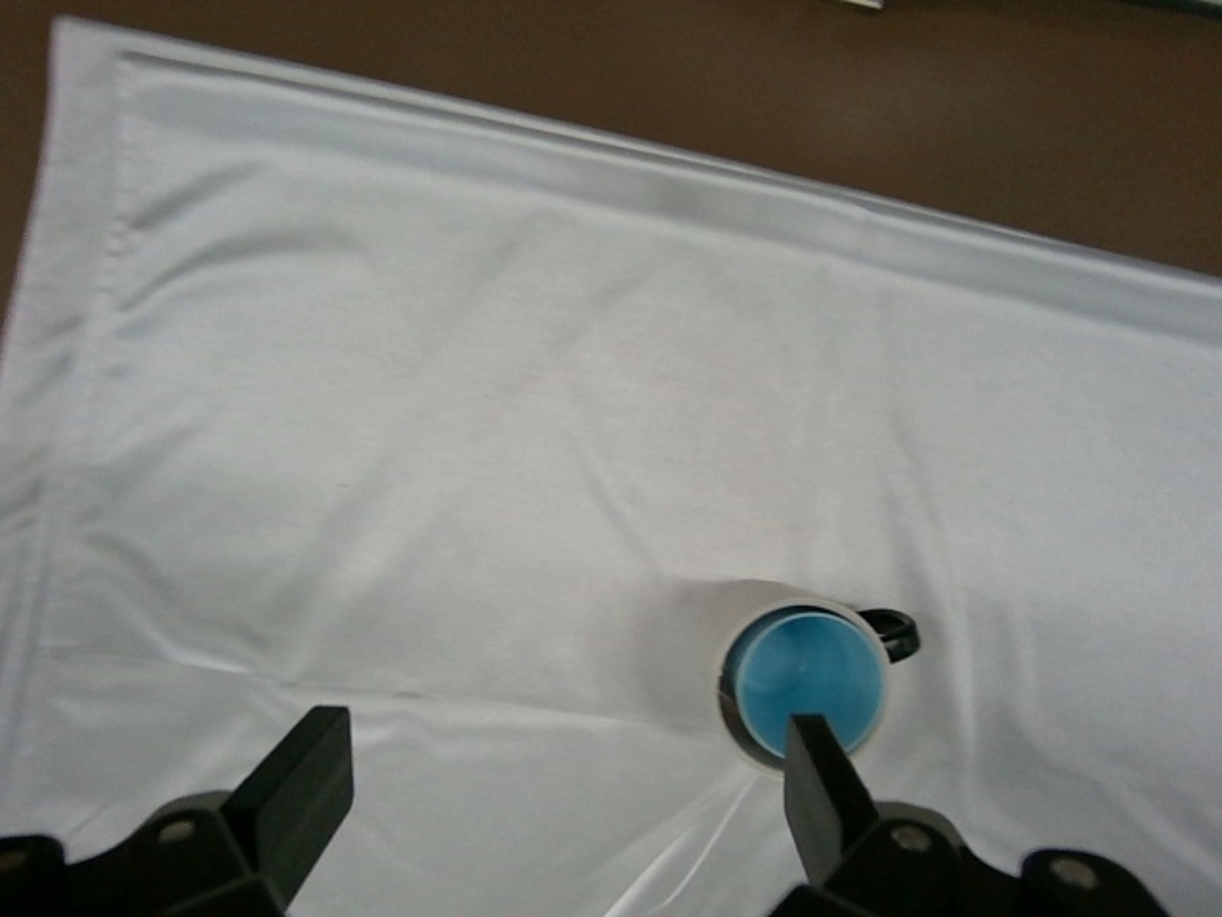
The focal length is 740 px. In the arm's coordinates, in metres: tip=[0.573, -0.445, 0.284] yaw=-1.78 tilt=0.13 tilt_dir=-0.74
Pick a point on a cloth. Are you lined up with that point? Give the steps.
Cloth: pixel (405, 392)
Spot straight below the gripper: (570, 581)
Offset right in the picture ≈ -0.097 m
Offset up in the picture ≈ 0.117 m
Picture right, in the arm's axes = (cos(yaw), sin(yaw)) = (cos(-1.78), sin(-1.78)) = (-0.208, -0.978)
Picture up, in the arm's axes = (-sin(yaw), cos(yaw)) = (0.978, -0.208)
Move = offset right × picture right + offset up × picture up = -0.097 × (-0.208, -0.978) + 0.117 × (0.978, -0.208) = (0.135, 0.071) m
Goal = tip + move = (0.573, -0.445) + (0.135, 0.071) = (0.708, -0.374) m
Length of the move = √(0.135² + 0.071²) = 0.153 m
Lined up (within 0.02 m)? 0.153 ≥ 0.02, so no
